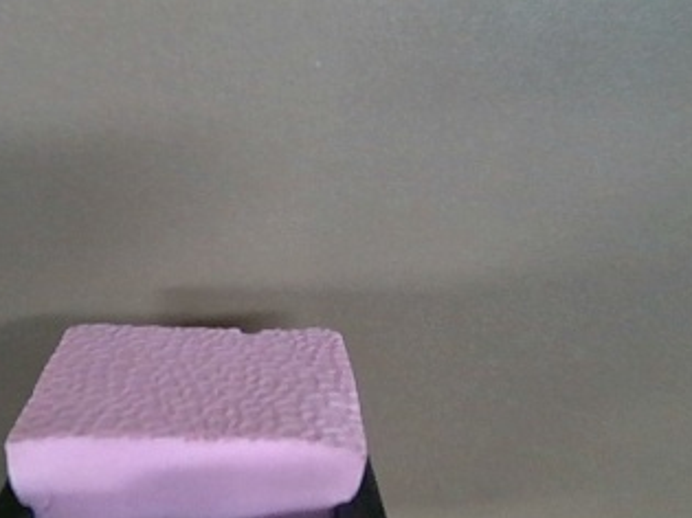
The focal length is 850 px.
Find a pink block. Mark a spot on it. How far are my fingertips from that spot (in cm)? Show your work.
Where the fingertips would meet: at (195, 486), depth ~ 16.4 cm
Pink block: at (185, 459), depth ~ 13.5 cm
Ahead = object depth - fingertip depth = 13.5 - 16.4 = -2.9 cm
Right of the fingertips ~ 0.0 cm
Down from the fingertips ~ -1.5 cm
Straight-line distance = sqrt(ahead**2 + right**2 + down**2) = sqrt((-2.9)**2 + 0.0**2 + (-1.5)**2) = 3.3 cm
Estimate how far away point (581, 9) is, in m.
0.212
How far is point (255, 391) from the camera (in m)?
0.153
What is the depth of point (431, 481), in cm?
23.4
